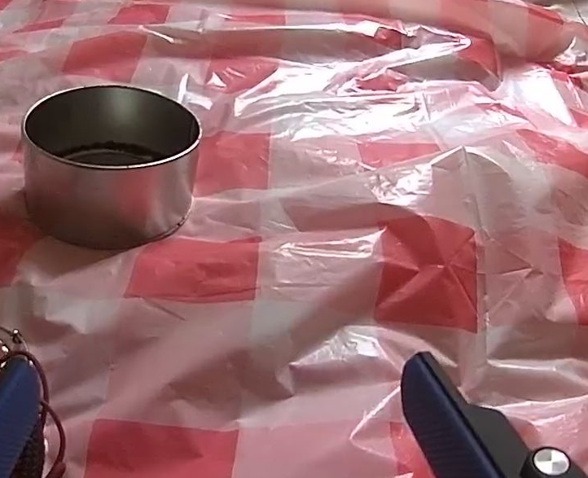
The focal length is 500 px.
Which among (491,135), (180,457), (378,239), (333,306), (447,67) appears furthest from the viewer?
(447,67)

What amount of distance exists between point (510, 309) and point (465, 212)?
56 mm

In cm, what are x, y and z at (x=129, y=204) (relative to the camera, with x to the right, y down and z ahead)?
(-8.0, -1.7, 23.5)

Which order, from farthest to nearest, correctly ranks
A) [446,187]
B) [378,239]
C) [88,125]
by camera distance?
[88,125] → [446,187] → [378,239]

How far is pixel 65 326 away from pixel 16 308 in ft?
0.092

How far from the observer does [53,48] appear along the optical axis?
1.140 ft

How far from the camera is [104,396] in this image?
177 mm

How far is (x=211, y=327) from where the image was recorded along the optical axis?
0.654 ft

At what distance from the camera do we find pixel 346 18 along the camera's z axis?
46.1 cm

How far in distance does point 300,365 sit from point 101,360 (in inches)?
3.15

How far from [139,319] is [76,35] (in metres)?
0.328

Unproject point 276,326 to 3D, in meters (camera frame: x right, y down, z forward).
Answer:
(-0.007, 0.035, 0.200)

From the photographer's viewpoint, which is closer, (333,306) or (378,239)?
(333,306)

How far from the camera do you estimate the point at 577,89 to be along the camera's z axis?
456mm

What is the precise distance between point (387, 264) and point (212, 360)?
0.294ft

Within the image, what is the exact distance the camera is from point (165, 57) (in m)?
0.379

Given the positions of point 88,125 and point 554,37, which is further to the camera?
point 554,37

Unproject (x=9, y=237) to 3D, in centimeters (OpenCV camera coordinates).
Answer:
(-14.3, 0.0, 22.5)

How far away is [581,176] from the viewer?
286 mm

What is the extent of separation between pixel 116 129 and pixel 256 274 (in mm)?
146

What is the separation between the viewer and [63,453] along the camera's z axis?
15.9 centimetres

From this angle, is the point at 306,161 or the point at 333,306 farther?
the point at 306,161

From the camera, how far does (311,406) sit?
0.183 m
